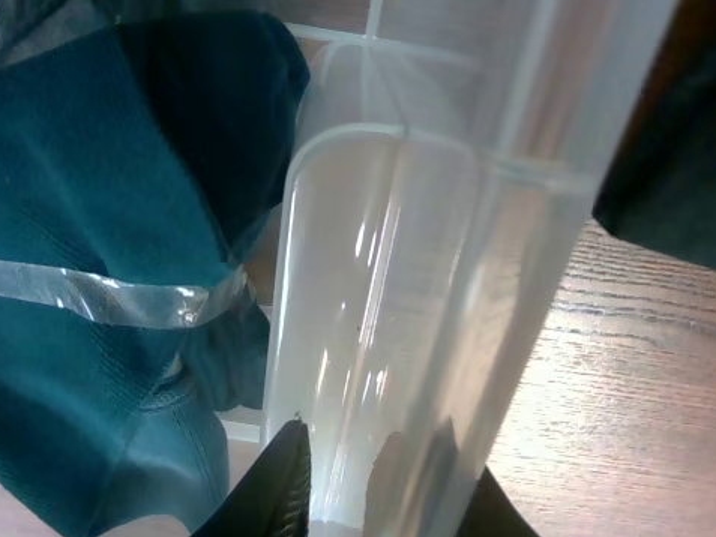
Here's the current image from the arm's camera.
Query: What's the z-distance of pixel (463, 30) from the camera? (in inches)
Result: 6.0
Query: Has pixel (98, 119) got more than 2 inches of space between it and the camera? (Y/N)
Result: Y.
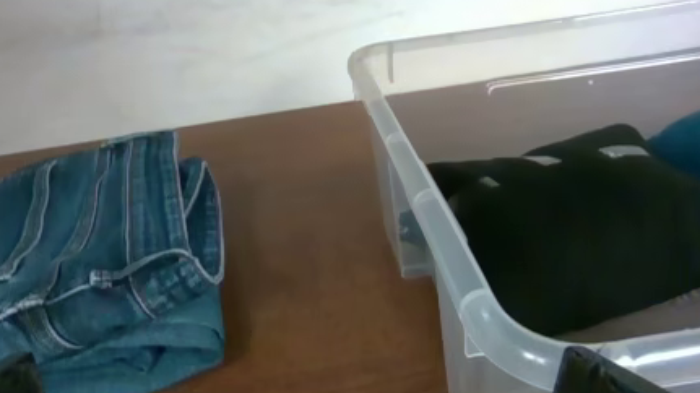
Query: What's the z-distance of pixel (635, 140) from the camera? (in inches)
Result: 14.9
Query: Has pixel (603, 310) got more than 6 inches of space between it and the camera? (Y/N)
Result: Y.
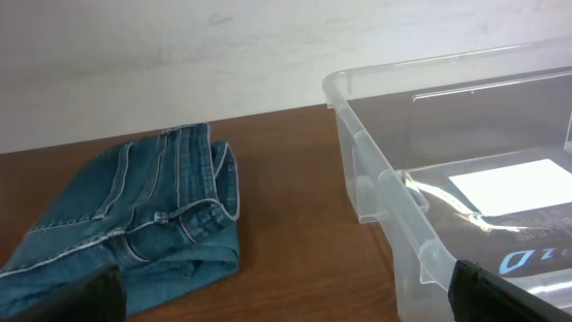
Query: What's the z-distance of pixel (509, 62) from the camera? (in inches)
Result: 14.0
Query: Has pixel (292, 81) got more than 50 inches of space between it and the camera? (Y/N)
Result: N.
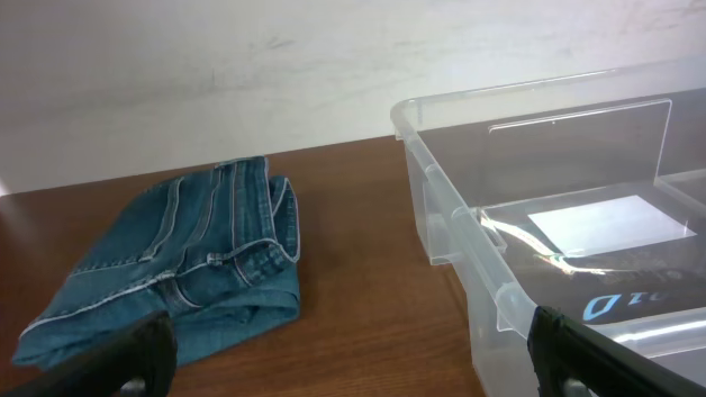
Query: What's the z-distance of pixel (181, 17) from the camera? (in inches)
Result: 20.3
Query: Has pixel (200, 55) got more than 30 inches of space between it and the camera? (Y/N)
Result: N.
